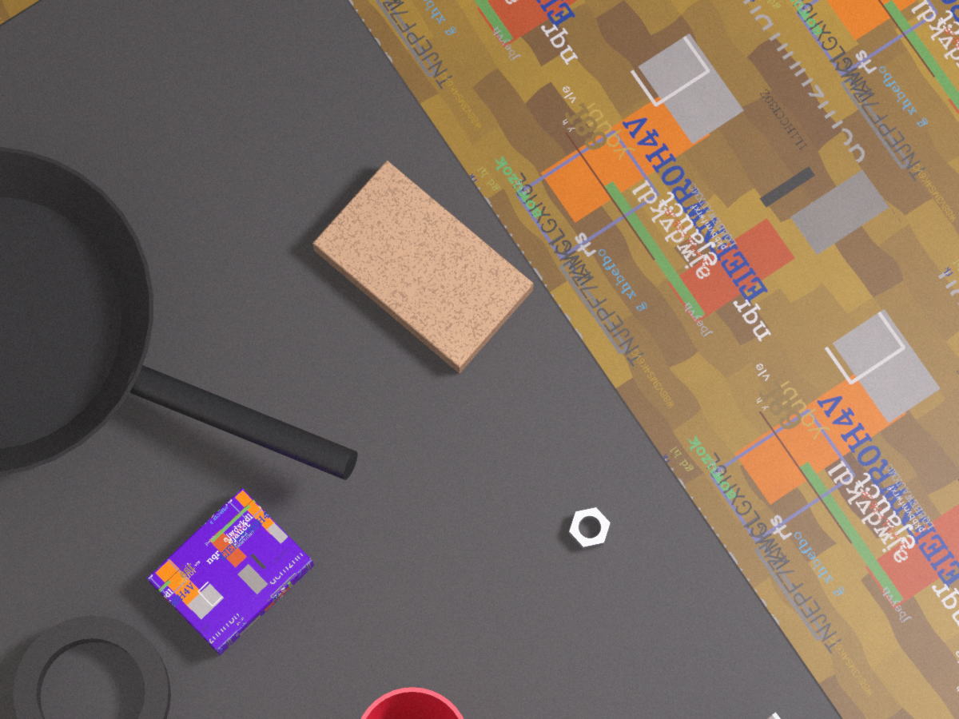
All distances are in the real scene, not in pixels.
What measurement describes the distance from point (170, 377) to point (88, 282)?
0.108 metres

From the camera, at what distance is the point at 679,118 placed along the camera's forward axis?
3082mm

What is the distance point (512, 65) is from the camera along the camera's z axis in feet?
10.140

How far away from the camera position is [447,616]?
7.741 ft

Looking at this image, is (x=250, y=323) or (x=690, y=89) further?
(x=690, y=89)

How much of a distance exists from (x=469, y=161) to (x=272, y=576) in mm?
819

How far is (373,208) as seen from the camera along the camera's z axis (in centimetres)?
239.2

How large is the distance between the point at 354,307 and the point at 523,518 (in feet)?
0.644

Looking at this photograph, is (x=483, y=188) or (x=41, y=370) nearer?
(x=41, y=370)

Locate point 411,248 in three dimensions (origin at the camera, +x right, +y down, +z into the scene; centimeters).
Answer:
(-4.9, -8.0, 238.6)

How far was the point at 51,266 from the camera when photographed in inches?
94.58

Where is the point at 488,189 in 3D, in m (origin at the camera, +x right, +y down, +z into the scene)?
(0.008, -0.157, 3.067)

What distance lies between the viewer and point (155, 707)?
232.1cm

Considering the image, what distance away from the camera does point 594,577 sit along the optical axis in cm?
236.6

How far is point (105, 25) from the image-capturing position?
244.2cm

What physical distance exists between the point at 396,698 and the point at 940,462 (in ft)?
2.946

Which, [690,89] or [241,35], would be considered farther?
[690,89]
